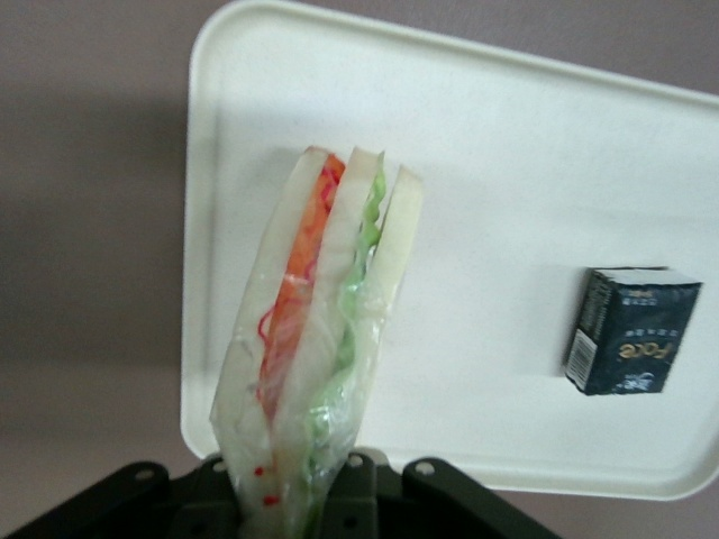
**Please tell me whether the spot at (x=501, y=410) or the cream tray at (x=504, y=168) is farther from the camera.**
Looks like the spot at (x=501, y=410).

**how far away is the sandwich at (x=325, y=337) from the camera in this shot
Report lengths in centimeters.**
Around 12.7 cm.

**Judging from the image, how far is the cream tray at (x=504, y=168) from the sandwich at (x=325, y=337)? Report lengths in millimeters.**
157 mm

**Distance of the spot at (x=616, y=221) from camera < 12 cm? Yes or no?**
No

